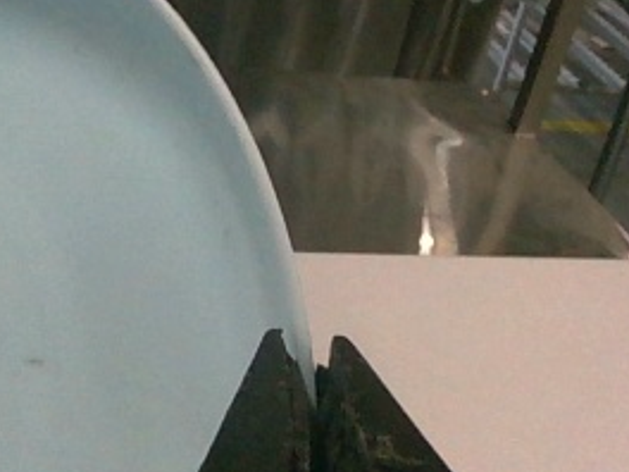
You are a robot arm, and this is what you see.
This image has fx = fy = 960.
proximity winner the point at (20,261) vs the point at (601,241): point at (20,261)
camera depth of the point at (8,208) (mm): 140
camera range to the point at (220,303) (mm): 122
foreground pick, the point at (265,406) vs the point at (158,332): point at (265,406)
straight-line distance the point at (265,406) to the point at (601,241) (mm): 1337
